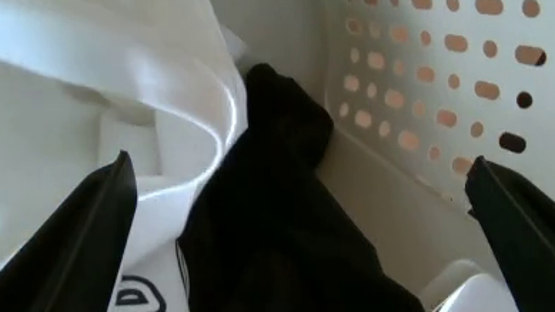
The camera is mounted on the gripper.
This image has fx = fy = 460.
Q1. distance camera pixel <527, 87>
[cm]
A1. About 37 cm

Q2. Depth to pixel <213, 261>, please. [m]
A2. About 0.31 m

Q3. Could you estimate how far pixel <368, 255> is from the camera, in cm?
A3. About 34 cm

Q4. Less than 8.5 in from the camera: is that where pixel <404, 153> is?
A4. No

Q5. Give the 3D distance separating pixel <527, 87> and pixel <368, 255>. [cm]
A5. About 18 cm

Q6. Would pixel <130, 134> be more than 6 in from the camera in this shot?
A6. Yes

